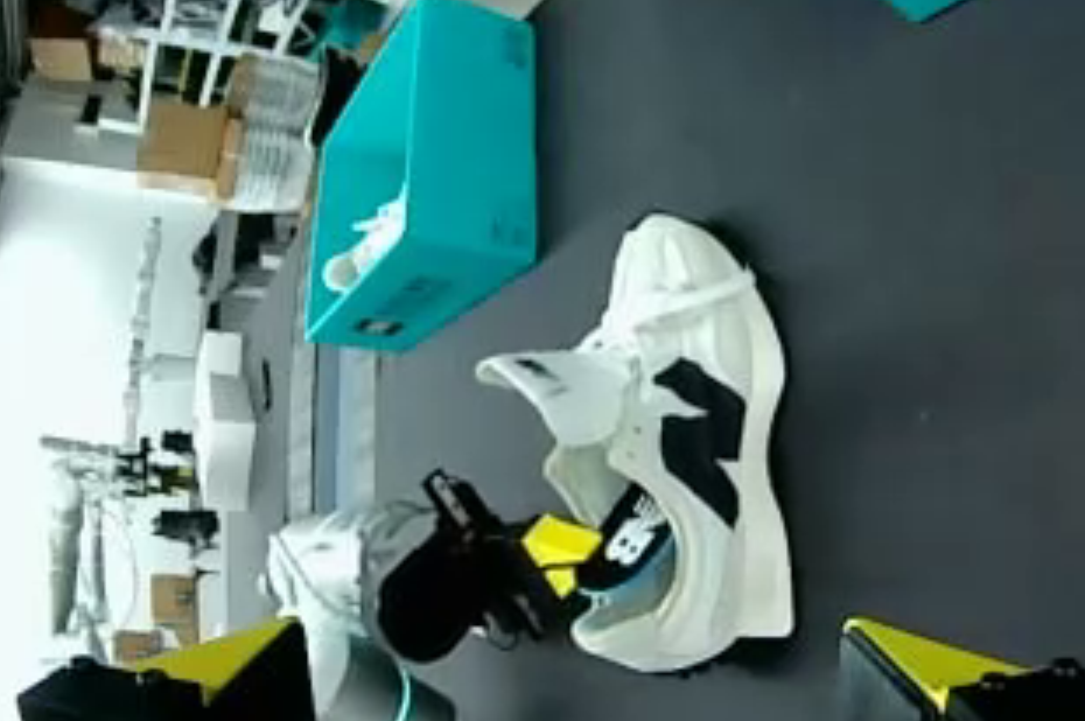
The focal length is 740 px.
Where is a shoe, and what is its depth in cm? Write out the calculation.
Pixel: (656, 404)
Opposite edges: (609, 307), (734, 641)
Apparent span = sqrt((734 - 609)**2 + (641 - 307)**2) = 357 px
True span ~ 21.3 cm
Distance = focal length * true span / apparent span = 740 * 21.3 / 357 = 44.2 cm
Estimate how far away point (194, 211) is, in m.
4.477
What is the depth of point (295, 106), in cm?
284.3
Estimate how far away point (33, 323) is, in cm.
381.6
